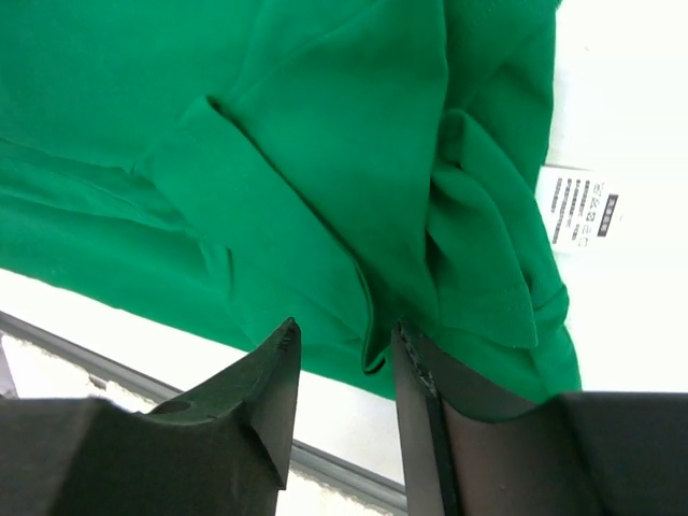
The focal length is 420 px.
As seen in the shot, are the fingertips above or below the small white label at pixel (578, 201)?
below
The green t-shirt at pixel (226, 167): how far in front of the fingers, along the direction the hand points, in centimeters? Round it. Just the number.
9
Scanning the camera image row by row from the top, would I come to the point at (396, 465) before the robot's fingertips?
nope
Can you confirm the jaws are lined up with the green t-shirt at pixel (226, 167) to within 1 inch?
nope
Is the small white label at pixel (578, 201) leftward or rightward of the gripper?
right
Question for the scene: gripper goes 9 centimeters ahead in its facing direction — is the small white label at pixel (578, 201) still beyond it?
nope
